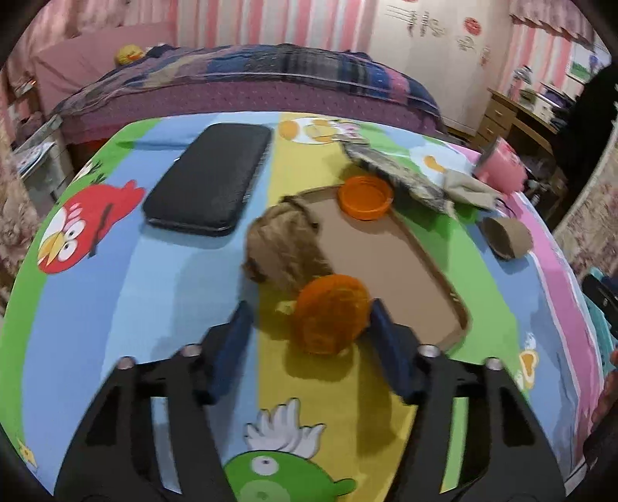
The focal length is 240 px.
Need the closer of the spot at (116, 285) and the spot at (434, 136) to the camera.
spot at (116, 285)
What depth would a depth sensor at the camera report for the spot at (233, 333) in meters? Roughly is fine.
0.09
Tell me the distance from the viewpoint to the spot at (346, 417). Give it in meters. Roughly is fine.
0.09
From this vantage point, how far off is the spot at (172, 323) in meters? Roughly is fine.
0.11
The spot at (498, 152) closer than the spot at (391, 277)?
no
What's the 3D distance the spot at (172, 323) to the spot at (233, 333) in meters? Roughly is fine.
0.05
